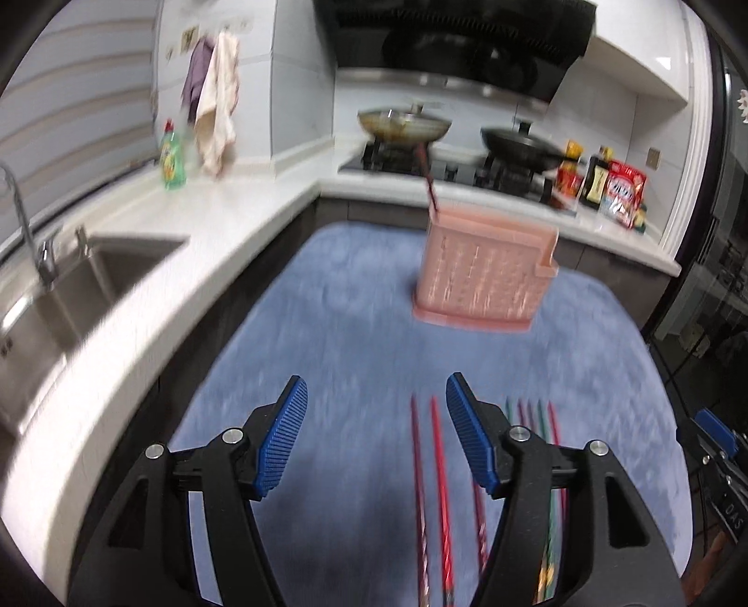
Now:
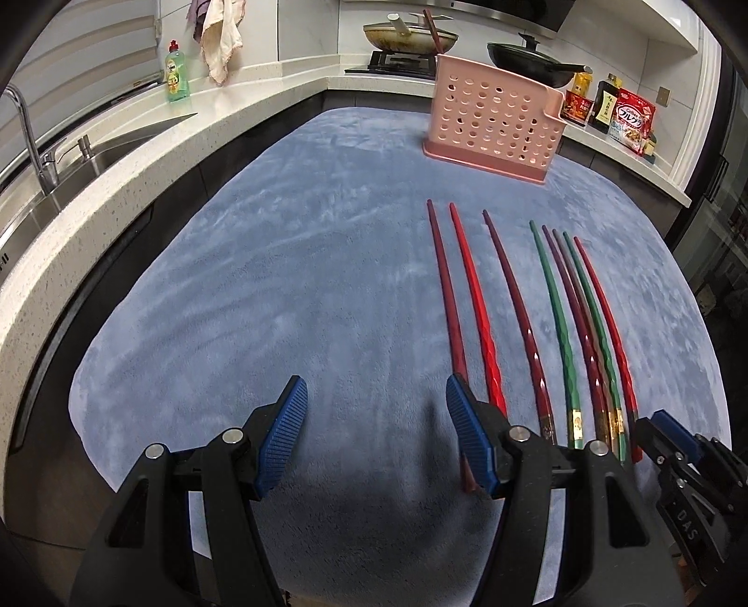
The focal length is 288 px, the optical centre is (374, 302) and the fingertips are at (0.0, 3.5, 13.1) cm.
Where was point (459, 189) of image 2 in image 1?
[443, 364]
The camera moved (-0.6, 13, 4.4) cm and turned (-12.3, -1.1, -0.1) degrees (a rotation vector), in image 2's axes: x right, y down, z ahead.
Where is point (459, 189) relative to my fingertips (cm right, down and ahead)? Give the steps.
Match in image 1: (443, 364)
Lens distortion: too large to triangulate
Depth by eye ≈ 29.0 cm
Right of the camera ≈ 9.3 cm
Down from the camera ≈ -12.5 cm
Offset = (right, down, depth) - fingertips = (9.3, -12.5, 29.0) - (0.0, 3.5, 13.1) = (9.3, -16.0, 15.9) cm
Between the fingers? no
